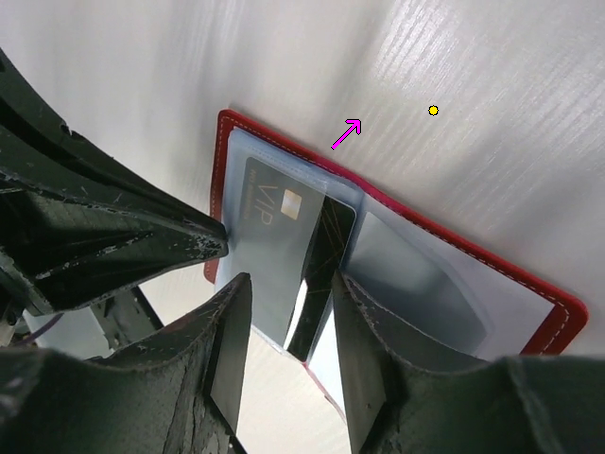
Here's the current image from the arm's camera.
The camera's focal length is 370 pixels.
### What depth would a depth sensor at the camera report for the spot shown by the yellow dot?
Roughly 114 millimetres.

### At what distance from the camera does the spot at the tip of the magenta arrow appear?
Roughly 132 millimetres.

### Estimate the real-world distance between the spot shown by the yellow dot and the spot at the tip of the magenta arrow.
Roughly 28 millimetres.

